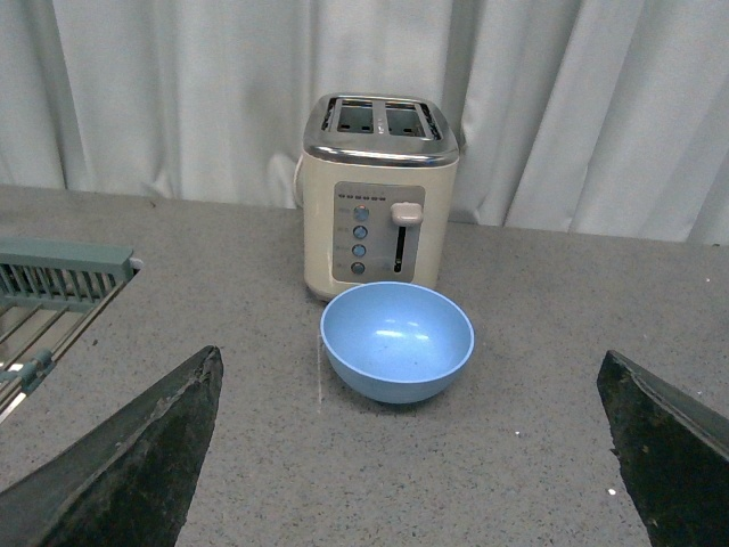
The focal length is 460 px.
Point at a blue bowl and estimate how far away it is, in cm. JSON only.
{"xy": [399, 341], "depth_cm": 46.0}
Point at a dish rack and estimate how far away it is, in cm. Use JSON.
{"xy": [57, 284], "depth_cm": 58.8}
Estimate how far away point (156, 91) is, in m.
0.649
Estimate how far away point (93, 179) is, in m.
0.712
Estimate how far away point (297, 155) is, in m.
0.681
